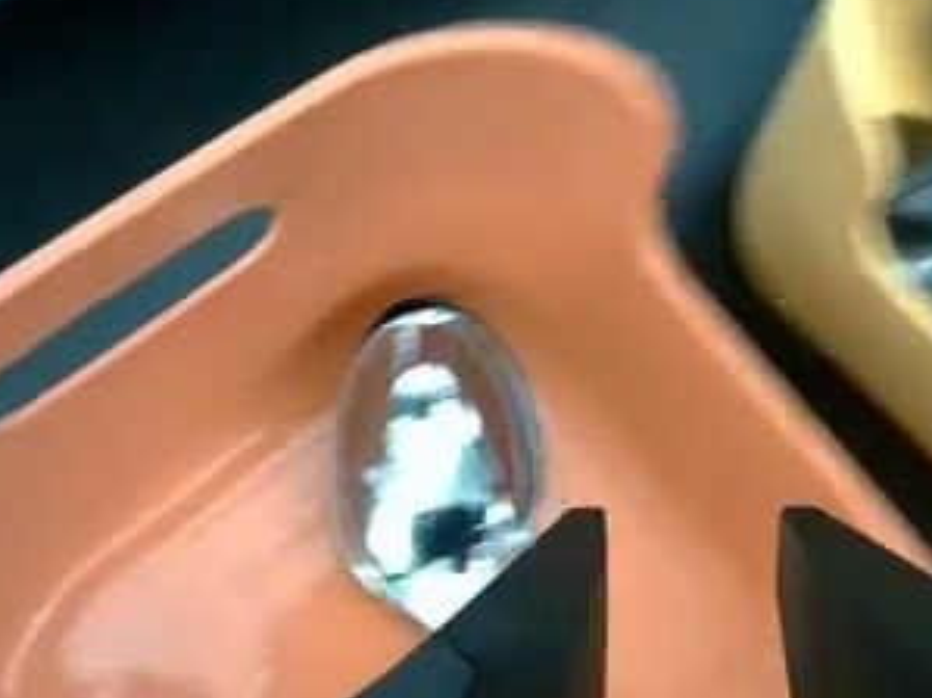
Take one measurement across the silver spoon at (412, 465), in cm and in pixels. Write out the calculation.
True span ~ 3.5 cm
Edges: (338, 465), (540, 465)
Span in pixels = 540 - 338 = 202 px
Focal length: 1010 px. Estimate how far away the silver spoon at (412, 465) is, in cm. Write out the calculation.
Distance = focal length * true span / span in pixels = 1010 * 3.5 / 202 = 17.5 cm
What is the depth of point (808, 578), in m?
0.091
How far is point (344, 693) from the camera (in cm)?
17.9
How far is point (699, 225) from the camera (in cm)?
22.6
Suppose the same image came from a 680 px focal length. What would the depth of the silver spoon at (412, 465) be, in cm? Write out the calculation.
Distance = focal length * true span / span in pixels = 680 * 3.5 / 202 = 11.8 cm
